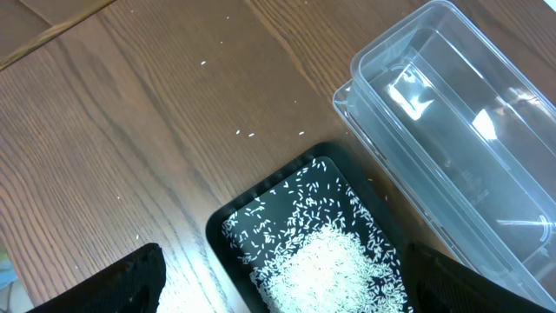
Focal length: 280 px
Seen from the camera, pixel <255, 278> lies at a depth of 34.5 cm.
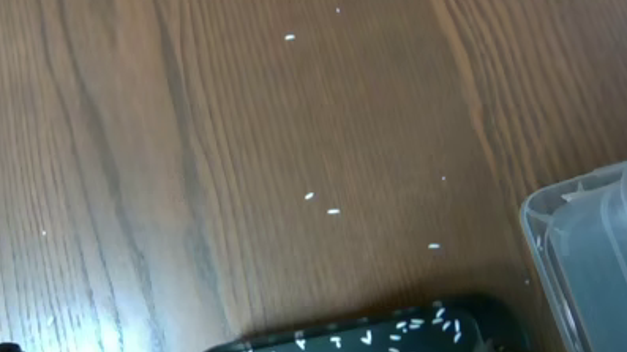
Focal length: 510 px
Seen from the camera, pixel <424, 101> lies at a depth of 36.2 cm.
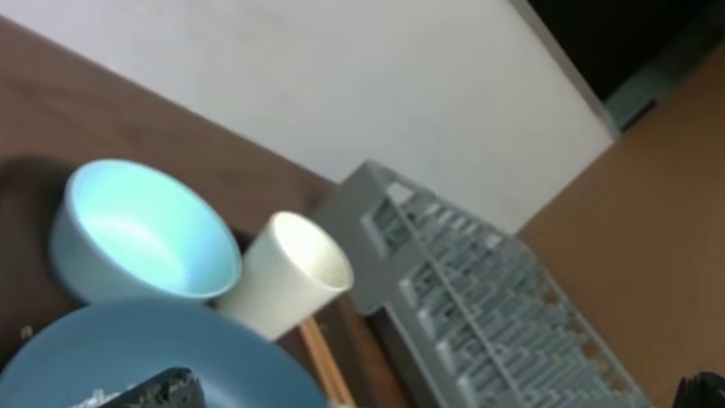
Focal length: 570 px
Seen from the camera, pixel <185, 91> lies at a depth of 66.4 cm.
